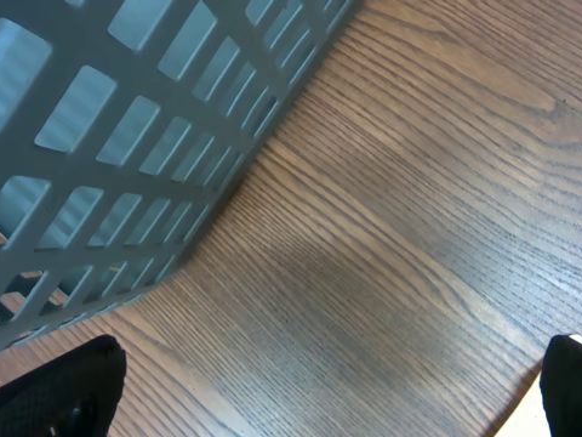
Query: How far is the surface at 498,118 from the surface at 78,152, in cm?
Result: approximately 22.8 cm
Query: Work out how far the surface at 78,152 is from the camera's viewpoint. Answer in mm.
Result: approximately 125 mm
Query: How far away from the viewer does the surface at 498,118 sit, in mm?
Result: approximately 236 mm
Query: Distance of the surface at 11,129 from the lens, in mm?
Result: approximately 103 mm
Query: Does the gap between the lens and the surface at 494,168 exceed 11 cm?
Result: yes
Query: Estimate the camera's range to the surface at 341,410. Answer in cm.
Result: approximately 24.7 cm
